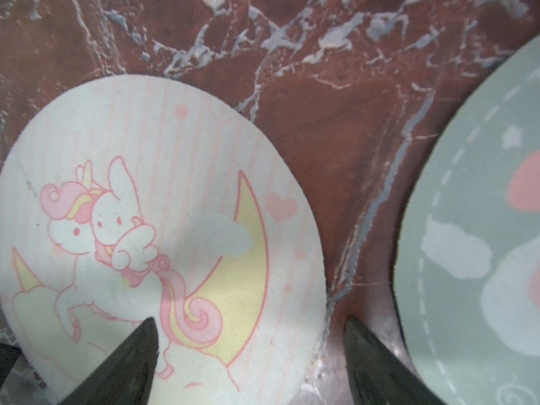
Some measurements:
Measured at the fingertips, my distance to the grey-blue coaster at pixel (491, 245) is 9.5 cm.
